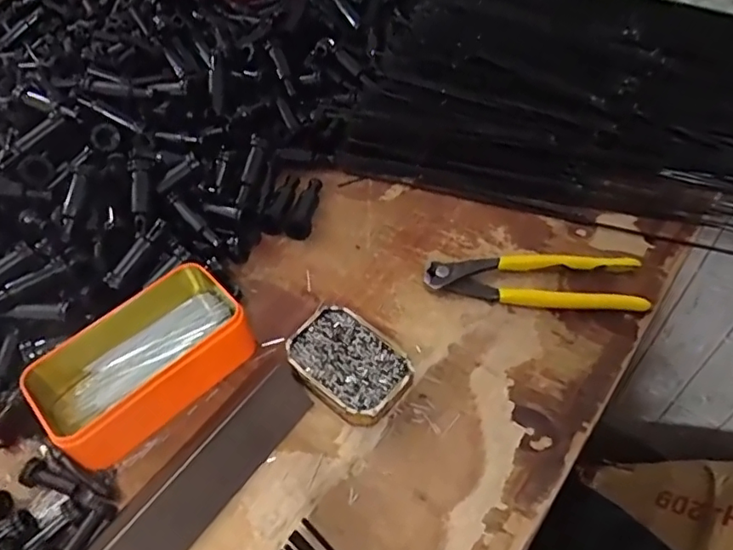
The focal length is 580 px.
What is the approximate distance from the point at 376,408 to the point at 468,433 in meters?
0.067

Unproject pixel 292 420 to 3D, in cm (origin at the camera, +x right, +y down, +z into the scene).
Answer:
(-5.2, 10.2, 40.7)

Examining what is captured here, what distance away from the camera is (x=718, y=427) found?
0.945m

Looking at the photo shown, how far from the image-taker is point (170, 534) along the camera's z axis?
361 mm

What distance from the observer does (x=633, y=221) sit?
49.0 cm

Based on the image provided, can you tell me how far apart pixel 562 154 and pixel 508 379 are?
8.73 inches

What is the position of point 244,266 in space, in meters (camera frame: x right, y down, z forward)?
(-0.104, -0.007, 0.495)

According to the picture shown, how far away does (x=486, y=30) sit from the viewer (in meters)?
0.529

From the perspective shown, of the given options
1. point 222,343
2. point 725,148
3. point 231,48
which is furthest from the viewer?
point 231,48

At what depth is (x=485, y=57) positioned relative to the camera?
0.547 metres

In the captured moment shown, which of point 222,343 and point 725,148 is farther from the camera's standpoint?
point 725,148

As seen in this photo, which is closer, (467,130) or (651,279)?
(651,279)

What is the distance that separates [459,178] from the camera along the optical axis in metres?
0.523

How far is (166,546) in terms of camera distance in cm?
35.8

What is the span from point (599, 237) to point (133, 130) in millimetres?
413

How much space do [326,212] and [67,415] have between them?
0.262 metres

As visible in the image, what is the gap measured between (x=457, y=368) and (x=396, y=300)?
0.249 feet

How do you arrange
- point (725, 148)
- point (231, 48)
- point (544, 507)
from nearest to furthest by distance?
1. point (544, 507)
2. point (725, 148)
3. point (231, 48)

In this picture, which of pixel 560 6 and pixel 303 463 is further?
pixel 560 6

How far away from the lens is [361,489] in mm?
376

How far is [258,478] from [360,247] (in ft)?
0.680

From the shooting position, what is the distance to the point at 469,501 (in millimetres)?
365

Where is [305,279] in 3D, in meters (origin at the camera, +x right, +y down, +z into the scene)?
(-0.050, 0.004, 0.479)
